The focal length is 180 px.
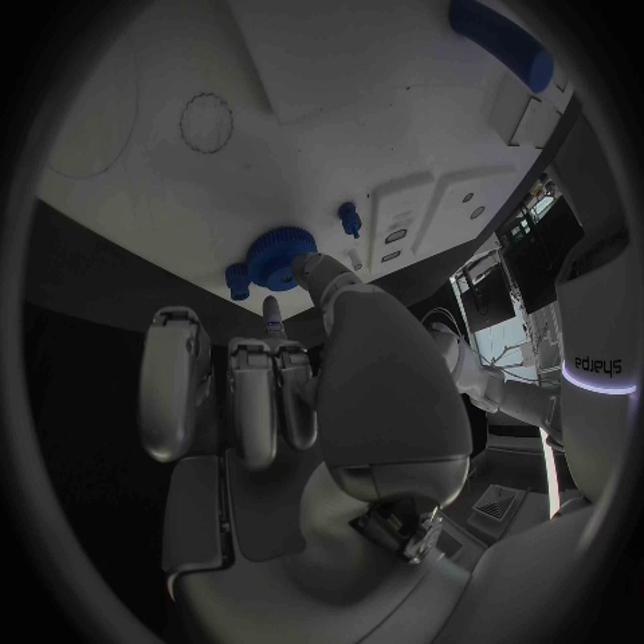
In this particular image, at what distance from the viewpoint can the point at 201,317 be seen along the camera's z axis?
0.201m

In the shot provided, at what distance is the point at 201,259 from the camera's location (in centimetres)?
11.6

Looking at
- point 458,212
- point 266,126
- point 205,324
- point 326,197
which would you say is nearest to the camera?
point 266,126

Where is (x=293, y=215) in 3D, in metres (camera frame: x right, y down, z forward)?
(-0.018, -0.059, 0.116)

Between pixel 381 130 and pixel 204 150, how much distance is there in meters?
0.092

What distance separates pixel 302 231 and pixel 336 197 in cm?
3.2

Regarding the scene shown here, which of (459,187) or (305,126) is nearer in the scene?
(305,126)

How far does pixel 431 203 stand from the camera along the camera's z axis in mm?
139

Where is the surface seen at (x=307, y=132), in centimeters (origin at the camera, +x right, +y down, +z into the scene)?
(-0.5, -7.4, 6.9)

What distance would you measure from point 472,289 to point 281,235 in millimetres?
1751

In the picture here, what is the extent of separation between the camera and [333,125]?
69 millimetres

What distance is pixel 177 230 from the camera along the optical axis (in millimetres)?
85

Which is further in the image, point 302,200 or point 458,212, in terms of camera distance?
point 458,212

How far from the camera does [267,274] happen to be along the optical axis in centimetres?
13.6

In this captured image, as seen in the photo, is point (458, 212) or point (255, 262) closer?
point (255, 262)

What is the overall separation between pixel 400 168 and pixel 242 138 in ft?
0.335

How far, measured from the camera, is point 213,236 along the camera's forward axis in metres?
0.104

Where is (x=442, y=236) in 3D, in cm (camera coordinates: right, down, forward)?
(16.4, -9.0, 19.5)

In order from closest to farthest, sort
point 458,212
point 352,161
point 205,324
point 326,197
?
point 352,161 → point 326,197 → point 458,212 → point 205,324

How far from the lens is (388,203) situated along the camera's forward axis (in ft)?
0.395

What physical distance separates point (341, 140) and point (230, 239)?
8.8 centimetres

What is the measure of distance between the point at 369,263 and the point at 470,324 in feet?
5.771

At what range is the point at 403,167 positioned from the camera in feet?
0.329
